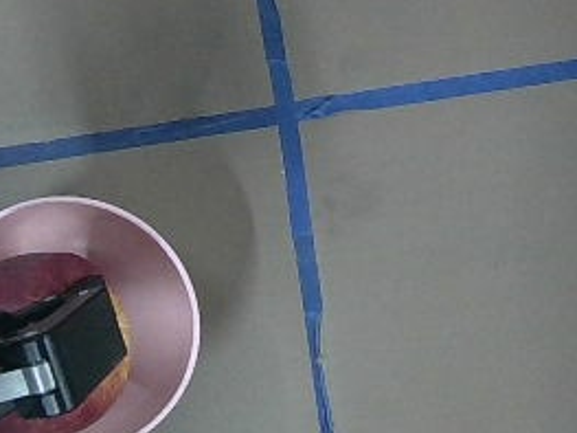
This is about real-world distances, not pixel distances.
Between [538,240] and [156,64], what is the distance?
209 millimetres

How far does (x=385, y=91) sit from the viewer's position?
0.499m

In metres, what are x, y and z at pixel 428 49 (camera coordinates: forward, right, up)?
(0.497, 0.069, 0.082)

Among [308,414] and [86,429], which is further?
[308,414]

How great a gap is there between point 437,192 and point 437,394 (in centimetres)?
10.4

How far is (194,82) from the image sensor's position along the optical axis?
497 millimetres

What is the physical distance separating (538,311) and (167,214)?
19.3cm

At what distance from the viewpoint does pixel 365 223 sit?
509mm

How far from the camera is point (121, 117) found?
499 millimetres

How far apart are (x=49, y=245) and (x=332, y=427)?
0.171 m

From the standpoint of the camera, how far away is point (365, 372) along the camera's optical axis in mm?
521

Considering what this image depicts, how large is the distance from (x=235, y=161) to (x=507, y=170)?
5.33 inches

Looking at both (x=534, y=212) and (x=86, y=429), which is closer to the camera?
(x=86, y=429)

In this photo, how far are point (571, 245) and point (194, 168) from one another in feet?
0.634

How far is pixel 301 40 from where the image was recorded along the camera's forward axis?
49.5 cm

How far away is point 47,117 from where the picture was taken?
0.498 metres

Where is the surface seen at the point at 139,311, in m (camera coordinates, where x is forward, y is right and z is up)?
(0.481, -0.070, -0.044)

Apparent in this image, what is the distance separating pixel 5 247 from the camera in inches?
18.55

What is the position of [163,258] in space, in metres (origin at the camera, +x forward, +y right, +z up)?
(0.466, -0.057, -0.019)

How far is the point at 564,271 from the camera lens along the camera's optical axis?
0.514 m
